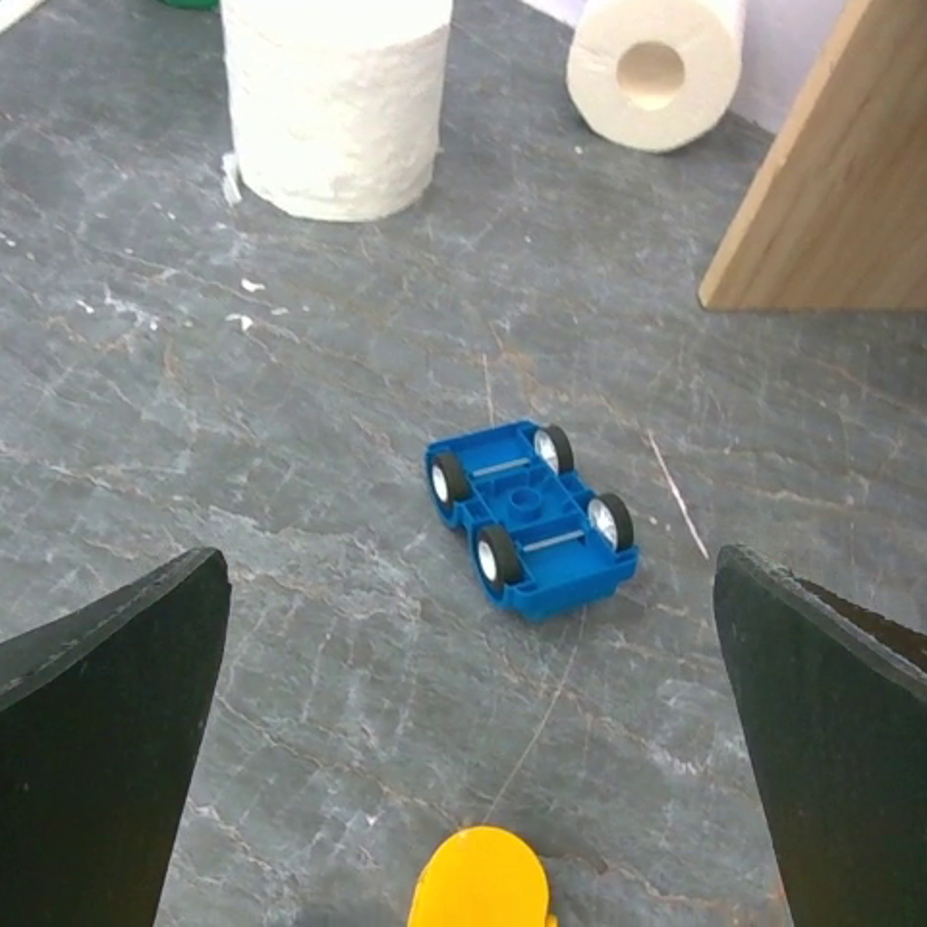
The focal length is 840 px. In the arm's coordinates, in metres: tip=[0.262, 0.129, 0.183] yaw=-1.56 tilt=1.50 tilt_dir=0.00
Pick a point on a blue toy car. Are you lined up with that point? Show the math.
Blue toy car: at (547, 530)
Going straight down, the gripper lands at: (394, 802)
Error right in the picture ≈ 0.051 m
Error up in the picture ≈ 0.095 m
Picture right, in the arm's axes = (cos(yaw), sin(yaw)) = (cos(-1.56), sin(-1.56)) = (0.011, -1.000)
Picture up, in the arm's axes = (-sin(yaw), cos(yaw)) = (1.000, 0.011)
Move = error right × picture right + error up × picture up = 0.051 × (0.011, -1.000) + 0.095 × (1.000, 0.011) = (0.096, -0.050) m
Target = tip + move = (0.262, 0.129) + (0.096, -0.050) = (0.358, 0.079) m
Distance to move = √(0.096² + (-0.050)²) = 0.108 m
Lined up (within 0.02 m)? 0.108 ≥ 0.02, so no
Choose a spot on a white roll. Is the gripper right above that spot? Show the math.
White roll: at (337, 62)
Going straight down, the gripper lands at: (394, 802)
Error right in the picture ≈ -0.052 m
Error up in the picture ≈ 0.296 m
Picture right, in the arm's axes = (cos(yaw), sin(yaw)) = (cos(-1.56), sin(-1.56)) = (0.011, -1.000)
Picture up, in the arm's axes = (-sin(yaw), cos(yaw)) = (1.000, 0.011)
Move = error right × picture right + error up × picture up = -0.052 × (0.011, -1.000) + 0.296 × (1.000, 0.011) = (0.295, 0.055) m
Target = tip + move = (0.262, 0.129) + (0.295, 0.055) = (0.557, 0.184) m
Distance to move = √(0.295² + 0.055²) = 0.300 m
Lined up (within 0.02 m)? 0.300 ≥ 0.02, so no
